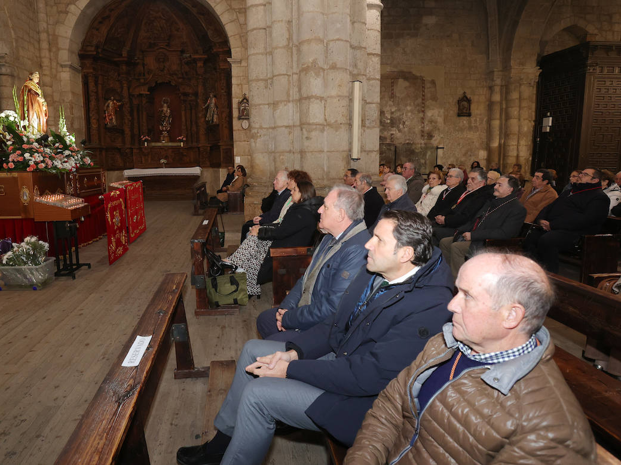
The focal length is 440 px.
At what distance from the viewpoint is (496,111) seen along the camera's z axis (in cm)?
1395

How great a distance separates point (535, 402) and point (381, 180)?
251 inches

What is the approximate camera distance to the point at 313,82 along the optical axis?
19.1 feet

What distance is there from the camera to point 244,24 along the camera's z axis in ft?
36.6

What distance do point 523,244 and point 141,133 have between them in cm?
1222

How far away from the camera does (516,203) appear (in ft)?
14.9

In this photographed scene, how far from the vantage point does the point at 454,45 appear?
45.4 feet

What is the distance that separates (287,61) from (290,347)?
497cm

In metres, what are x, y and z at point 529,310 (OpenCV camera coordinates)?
(0.58, 0.21, 1.22)

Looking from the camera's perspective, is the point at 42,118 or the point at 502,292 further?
the point at 42,118

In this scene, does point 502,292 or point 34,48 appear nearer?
point 502,292

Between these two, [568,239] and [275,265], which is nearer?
[275,265]

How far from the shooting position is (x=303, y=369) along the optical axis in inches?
71.0

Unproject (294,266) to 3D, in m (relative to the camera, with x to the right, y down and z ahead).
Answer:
(-0.14, 0.29, 3.69)

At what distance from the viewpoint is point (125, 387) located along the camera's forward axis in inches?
62.3

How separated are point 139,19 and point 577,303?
47.0ft

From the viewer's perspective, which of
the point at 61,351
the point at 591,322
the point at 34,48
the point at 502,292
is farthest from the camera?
the point at 34,48

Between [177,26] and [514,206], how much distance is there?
1245 centimetres

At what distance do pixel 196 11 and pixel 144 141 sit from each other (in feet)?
14.0

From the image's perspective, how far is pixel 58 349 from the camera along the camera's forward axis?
3.25m

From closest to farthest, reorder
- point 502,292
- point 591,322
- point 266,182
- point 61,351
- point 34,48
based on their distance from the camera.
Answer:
point 502,292, point 591,322, point 61,351, point 266,182, point 34,48

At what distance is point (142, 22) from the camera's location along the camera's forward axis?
13.2 meters

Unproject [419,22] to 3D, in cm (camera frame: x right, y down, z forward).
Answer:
(323, -633, 1348)
